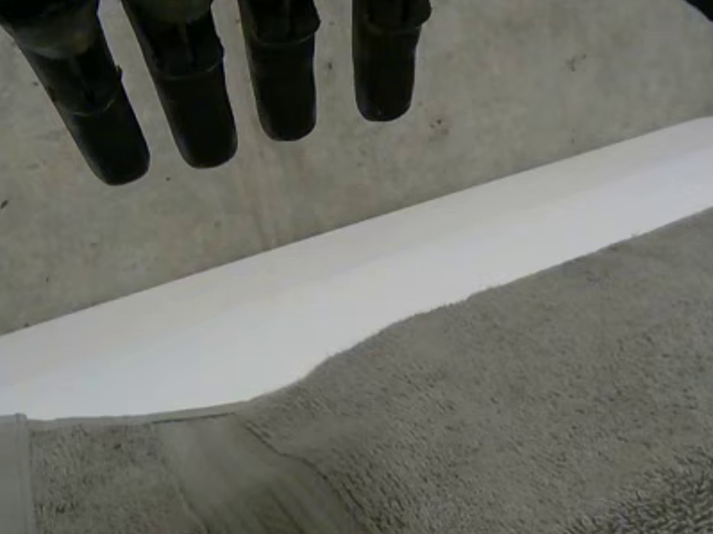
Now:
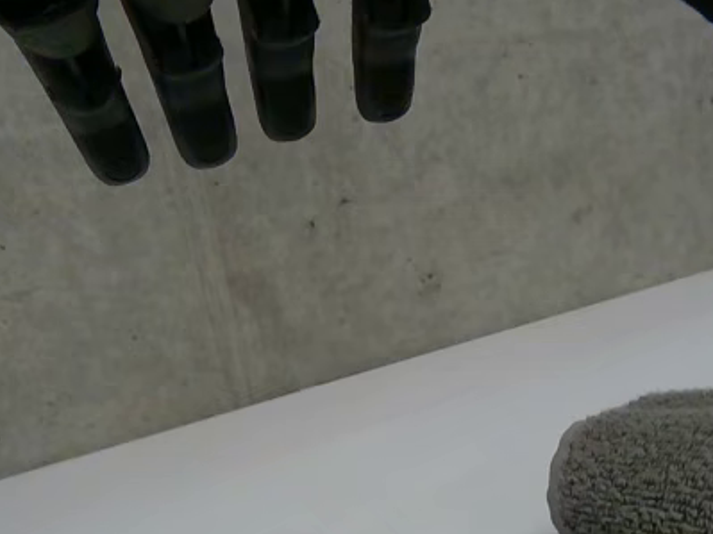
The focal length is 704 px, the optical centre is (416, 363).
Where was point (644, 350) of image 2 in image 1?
[646, 184]
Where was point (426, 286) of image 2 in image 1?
[435, 131]
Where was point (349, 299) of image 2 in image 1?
[365, 143]
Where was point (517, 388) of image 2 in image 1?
[537, 217]
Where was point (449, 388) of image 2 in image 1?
[472, 221]
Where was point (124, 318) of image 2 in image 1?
[157, 159]
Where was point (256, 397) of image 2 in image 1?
[283, 239]
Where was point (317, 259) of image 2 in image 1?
[335, 102]
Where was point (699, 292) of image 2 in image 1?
[684, 137]
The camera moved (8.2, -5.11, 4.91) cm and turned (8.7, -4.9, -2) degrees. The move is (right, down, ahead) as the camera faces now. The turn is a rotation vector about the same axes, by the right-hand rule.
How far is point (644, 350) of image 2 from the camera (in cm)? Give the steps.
In image 1: (646, 184)
Lens distortion: small
With the camera's turn undone = (646, 184) rotated by (-8.7, 4.9, 2) degrees = (712, 300)
Disparity in x = 712 − 644 = 68 px
Pixels from centre = 712 − 416 = 296 px
Depth = (focal length × move right − pixels from centre × move ahead) / disparity = (704 × 8.2 − 296 × 4.91) / 68 = (5772.8 − 1453.36) / 68 = 4319.44 / 68 = 63.5 cm
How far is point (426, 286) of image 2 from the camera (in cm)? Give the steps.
In image 1: (435, 131)
Lens distortion: small
With the camera's turn undone = (435, 131) rotated by (-8.7, 4.9, 2) degrees = (500, 245)
Disparity in x = 500 − 426 = 74 px
Pixels from centre = 500 − 416 = 84 px
Depth = (focal length × move right − pixels from centre × move ahead) / disparity = (704 × 8.2 − 84 × 4.91) / 74 = (5772.8 − 412.44) / 74 = 5360.36 / 74 = 72.4 cm
